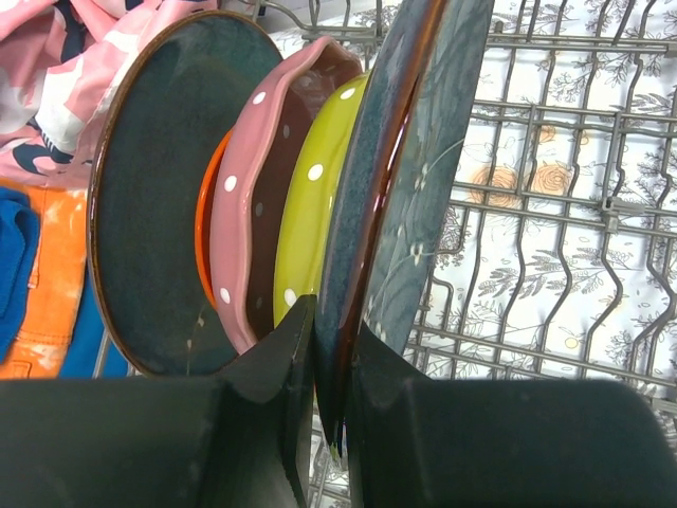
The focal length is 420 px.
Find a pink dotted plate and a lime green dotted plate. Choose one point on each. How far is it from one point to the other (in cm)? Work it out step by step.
Pink dotted plate: pixel (282, 106), depth ≈ 16.9 cm
Lime green dotted plate: pixel (304, 230), depth ≈ 15.8 cm
Offset in the image plane ≈ 5.2 cm
Depth offset = 16.9 - 15.8 = 1.1 cm
Distance = sqrt(offset in the image plane^2 + depth offset^2) = sqrt(5.2^2 + 1.1^2) = 5.3 cm
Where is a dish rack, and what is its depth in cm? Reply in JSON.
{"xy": [463, 333], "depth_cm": 31.7}
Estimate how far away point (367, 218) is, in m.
0.090
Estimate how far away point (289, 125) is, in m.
0.172
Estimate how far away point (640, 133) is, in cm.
29.3
